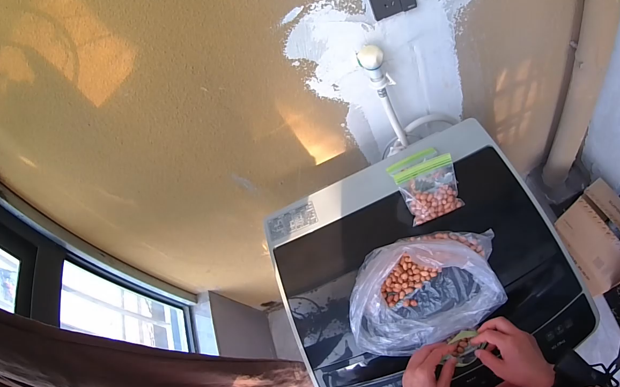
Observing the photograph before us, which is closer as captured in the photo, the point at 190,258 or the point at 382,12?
the point at 382,12

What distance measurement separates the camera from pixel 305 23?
1.725ft

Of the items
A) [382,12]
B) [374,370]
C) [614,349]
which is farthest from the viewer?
[614,349]

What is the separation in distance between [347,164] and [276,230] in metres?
0.279

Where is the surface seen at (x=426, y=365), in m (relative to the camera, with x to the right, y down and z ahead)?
(0.158, 0.257, 0.410)

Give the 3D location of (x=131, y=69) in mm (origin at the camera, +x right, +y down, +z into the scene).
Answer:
(-334, -211, 506)

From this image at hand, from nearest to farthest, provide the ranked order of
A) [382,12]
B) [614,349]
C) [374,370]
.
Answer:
[382,12]
[374,370]
[614,349]

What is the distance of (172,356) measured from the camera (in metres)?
0.364

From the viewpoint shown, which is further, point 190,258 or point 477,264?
point 190,258

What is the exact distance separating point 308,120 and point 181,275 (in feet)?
2.641

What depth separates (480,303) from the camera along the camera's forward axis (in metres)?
0.473

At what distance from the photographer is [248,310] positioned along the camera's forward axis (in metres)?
1.545

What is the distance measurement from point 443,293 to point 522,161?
3.109 feet

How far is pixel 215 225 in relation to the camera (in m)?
0.957

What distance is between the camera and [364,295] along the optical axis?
0.499 metres

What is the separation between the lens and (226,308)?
1359 mm

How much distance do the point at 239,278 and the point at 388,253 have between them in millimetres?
897

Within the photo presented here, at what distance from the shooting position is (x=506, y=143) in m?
1.017

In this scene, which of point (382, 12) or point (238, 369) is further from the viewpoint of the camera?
point (382, 12)

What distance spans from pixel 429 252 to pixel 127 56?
0.614 metres

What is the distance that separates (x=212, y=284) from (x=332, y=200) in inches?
31.76

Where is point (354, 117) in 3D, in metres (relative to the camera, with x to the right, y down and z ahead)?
(0.103, -0.176, 0.741)

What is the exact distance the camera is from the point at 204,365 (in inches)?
15.95
